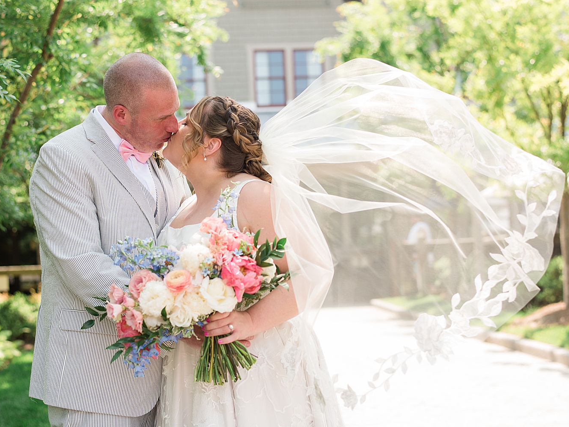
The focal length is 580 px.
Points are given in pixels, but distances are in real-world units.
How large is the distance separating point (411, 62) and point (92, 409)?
38.2 feet

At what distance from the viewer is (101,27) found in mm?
5428

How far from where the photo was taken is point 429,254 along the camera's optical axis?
10.1ft

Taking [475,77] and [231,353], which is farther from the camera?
[475,77]

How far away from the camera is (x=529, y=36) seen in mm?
9511

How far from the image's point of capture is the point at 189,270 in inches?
91.9

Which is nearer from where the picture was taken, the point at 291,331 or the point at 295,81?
the point at 291,331

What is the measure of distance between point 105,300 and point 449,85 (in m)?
10.4

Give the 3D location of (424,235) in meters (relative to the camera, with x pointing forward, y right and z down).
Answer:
(3.05, 0.74, 0.11)

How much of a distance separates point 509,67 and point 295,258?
8391 millimetres

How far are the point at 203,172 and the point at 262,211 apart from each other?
0.48 metres

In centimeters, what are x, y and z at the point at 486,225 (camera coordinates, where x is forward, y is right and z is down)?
(313, 109, 6)

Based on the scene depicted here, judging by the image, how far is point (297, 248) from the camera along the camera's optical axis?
2730 millimetres

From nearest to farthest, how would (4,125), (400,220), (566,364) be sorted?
1. (400,220)
2. (4,125)
3. (566,364)

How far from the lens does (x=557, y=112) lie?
35.3 feet

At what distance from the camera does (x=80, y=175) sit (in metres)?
2.80

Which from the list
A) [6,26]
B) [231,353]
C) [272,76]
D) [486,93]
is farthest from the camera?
[272,76]

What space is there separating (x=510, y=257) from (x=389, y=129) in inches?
35.9

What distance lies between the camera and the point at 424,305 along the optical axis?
3.01 m

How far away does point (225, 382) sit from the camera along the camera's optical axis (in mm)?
2739

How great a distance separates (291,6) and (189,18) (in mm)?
12185

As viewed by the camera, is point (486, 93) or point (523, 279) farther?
point (486, 93)

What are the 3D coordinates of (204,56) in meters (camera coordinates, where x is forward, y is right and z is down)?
(6.66, -0.93, -1.82)
